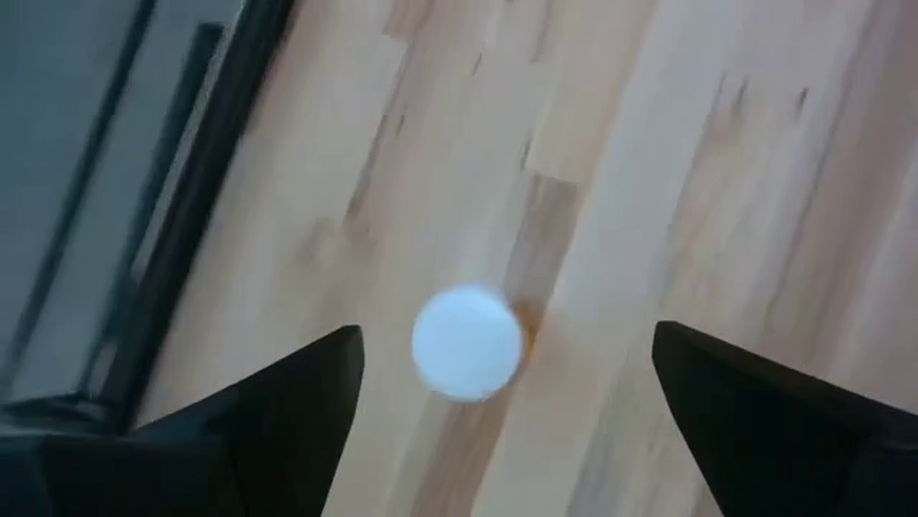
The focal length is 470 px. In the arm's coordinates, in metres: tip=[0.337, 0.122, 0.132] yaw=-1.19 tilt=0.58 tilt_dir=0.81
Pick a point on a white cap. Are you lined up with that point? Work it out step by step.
White cap: pixel (466, 339)
Going straight down, the gripper lands at: (553, 344)
Gap right in the image ≈ -0.029 m
Gap up in the image ≈ 0.002 m
Image right, in the arm's axes = (cos(yaw), sin(yaw)) = (cos(-1.19), sin(-1.19)) = (0.372, -0.928)
Image up, in the arm's axes = (-sin(yaw), cos(yaw)) = (0.928, 0.372)
Move = gap right · image right + gap up · image up = -0.029 · (0.372, -0.928) + 0.002 · (0.928, 0.372) = (-0.009, 0.028) m
Goal = tip + move = (0.337, 0.122) + (-0.009, 0.028) = (0.328, 0.150) m
Distance to move = √((-0.009)² + 0.028²) = 0.029 m
Lined up (within 0.02 m)? 0.029 ≥ 0.02, so no
